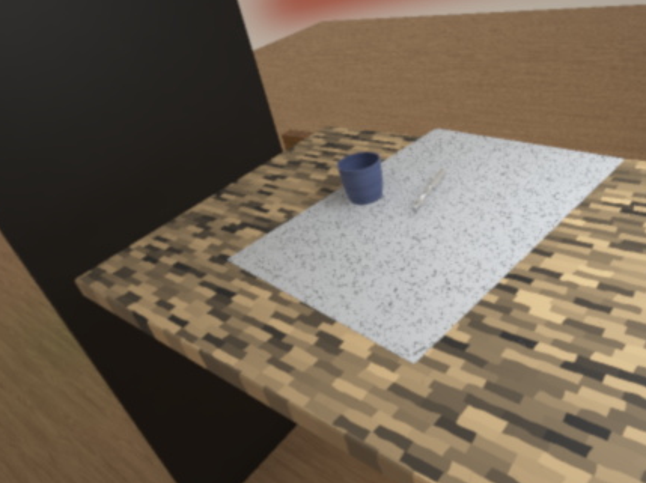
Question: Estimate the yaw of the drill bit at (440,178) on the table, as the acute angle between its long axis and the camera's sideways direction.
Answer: 59 deg.

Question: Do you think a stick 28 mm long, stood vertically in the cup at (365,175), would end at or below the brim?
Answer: Yes.

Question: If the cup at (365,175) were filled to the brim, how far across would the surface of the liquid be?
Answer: 56 mm.

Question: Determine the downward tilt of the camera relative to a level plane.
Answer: 31 deg.

